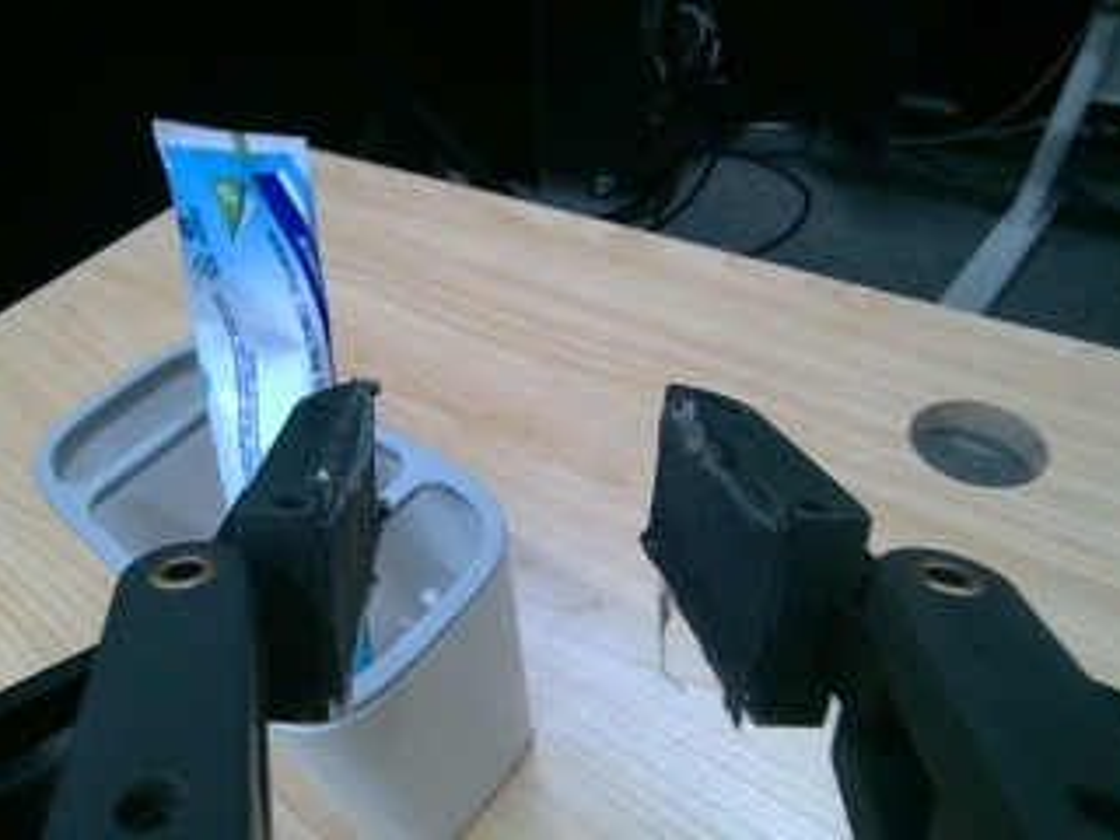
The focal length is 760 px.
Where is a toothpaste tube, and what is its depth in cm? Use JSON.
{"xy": [236, 173], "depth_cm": 19.8}
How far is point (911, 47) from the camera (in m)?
1.246
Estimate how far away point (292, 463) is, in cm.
8.3
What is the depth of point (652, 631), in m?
0.280
